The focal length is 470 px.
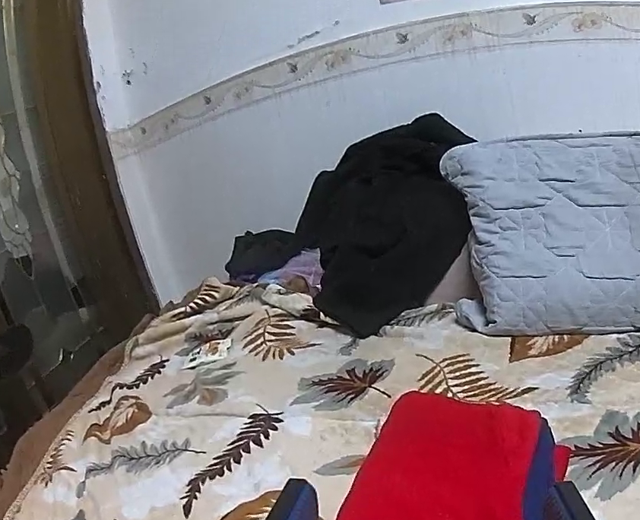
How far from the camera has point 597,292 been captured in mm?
590

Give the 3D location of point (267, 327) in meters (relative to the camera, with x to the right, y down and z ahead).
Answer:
(-0.103, 0.127, 0.899)

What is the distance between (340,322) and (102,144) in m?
1.10

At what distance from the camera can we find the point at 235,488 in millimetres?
511

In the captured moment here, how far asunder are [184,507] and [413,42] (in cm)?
104.9

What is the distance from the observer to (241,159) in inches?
53.12

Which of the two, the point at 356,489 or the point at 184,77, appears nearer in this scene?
the point at 356,489

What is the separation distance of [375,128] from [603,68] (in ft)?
1.86

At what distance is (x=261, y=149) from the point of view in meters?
1.31

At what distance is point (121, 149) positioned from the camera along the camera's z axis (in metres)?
1.47

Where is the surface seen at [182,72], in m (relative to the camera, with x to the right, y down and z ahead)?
(-0.448, -0.593, 1.340)

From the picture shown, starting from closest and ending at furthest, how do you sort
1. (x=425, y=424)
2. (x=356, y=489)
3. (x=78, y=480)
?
(x=356, y=489) → (x=425, y=424) → (x=78, y=480)

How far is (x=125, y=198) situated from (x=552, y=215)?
4.331 feet

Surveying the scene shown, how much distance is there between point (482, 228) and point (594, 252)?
185 mm

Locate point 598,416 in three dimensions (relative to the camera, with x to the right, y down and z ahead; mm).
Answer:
(329, 179, 461)

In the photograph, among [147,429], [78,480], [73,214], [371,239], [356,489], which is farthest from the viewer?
[73,214]

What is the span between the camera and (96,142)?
4.623 feet

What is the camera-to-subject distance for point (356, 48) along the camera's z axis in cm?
110.0

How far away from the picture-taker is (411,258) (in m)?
0.84

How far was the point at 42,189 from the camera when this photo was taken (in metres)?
1.23

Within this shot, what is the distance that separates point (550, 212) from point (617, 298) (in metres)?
0.17

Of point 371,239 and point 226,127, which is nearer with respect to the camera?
point 371,239

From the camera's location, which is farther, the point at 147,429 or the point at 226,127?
the point at 226,127
